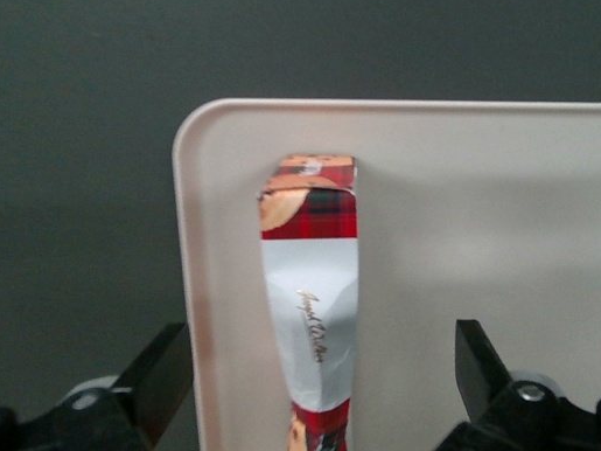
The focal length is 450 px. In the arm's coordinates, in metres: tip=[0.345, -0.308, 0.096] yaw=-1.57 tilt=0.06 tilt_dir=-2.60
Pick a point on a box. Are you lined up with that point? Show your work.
Box: pixel (313, 299)
Spot straight below the gripper: (319, 322)
Offset right in the image ~ -0.002 m
Offset up in the image ~ 0.009 m
Image right, in the arm's axes = (cos(yaw), sin(yaw)) = (cos(-1.57), sin(-1.57)) = (0.001, -1.000)
Image up, in the arm's axes = (-sin(yaw), cos(yaw)) = (1.000, 0.001)
Move = offset right * image right + offset up * image up = -0.002 * (0.001, -1.000) + 0.009 * (1.000, 0.001) = (0.009, 0.002) m
New position = tip + move = (0.345, -0.308) + (0.009, 0.002) = (0.354, -0.306) m
Distance to move = sqrt(0.009**2 + 0.002**2) = 0.009 m
Lined up (within 0.02 m)? 0.009 < 0.02, so yes
